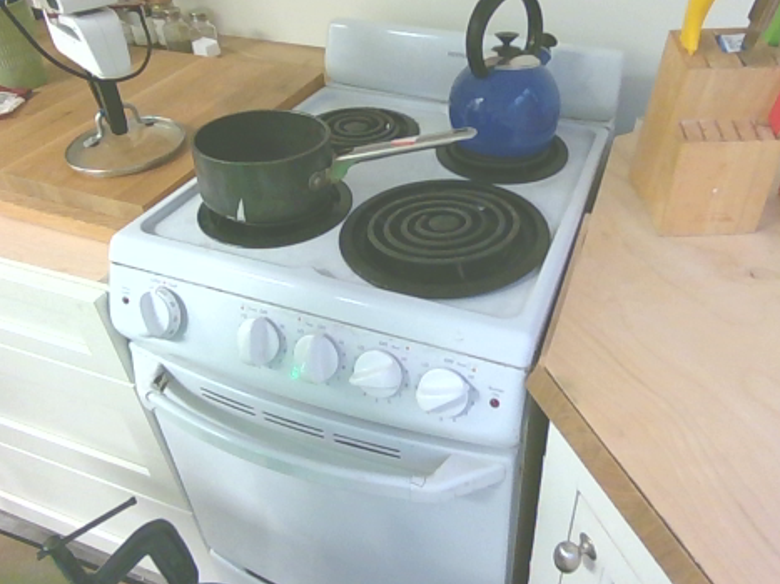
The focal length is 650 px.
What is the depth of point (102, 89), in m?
0.823
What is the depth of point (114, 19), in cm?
74.5
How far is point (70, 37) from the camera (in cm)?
78.9
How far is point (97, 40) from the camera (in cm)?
73.7
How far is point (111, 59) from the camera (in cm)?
75.1
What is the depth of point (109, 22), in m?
0.742
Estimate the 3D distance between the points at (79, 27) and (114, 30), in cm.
3.6
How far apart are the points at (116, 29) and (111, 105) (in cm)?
13.0
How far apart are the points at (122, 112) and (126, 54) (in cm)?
12.0
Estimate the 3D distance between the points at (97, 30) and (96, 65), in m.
0.040
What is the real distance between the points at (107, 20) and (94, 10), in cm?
1.8
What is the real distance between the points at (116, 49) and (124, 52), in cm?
1.0
